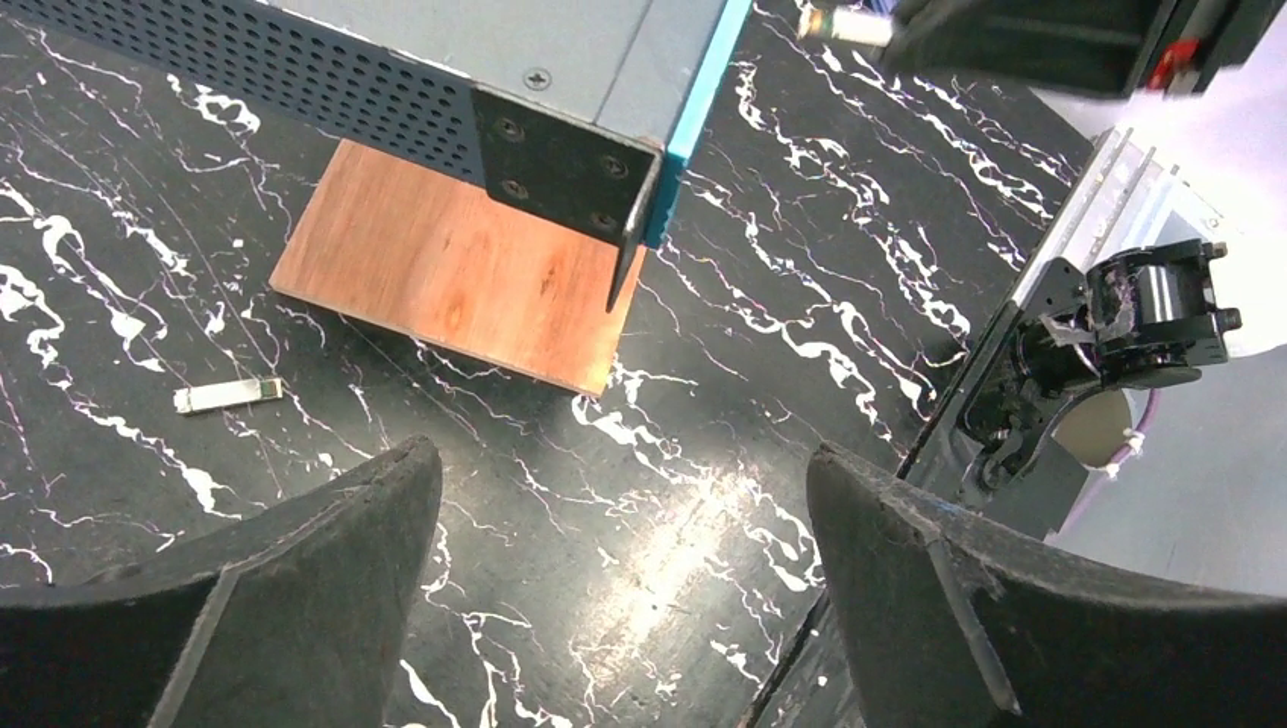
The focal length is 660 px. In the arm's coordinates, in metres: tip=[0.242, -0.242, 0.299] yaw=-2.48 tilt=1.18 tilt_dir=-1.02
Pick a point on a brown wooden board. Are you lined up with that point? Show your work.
Brown wooden board: at (413, 257)
Spot straight below the gripper: (515, 521)
Offset right in the picture ≈ -0.076 m
Offset up in the picture ≈ 0.168 m
Picture right, in the arm's axes = (cos(yaw), sin(yaw)) = (cos(-2.48), sin(-2.48)) = (-0.789, -0.614)
Picture up, in the arm's axes = (-sin(yaw), cos(yaw)) = (0.614, -0.789)
Move = offset right × picture right + offset up × picture up = -0.076 × (-0.789, -0.614) + 0.168 × (0.614, -0.789) = (0.163, -0.086) m
Target = tip + move = (0.242, -0.242) + (0.163, -0.086) = (0.405, -0.328) m
Distance to move = √(0.163² + (-0.086)²) = 0.184 m
Lined up (within 0.02 m)? 0.184 ≥ 0.02, so no
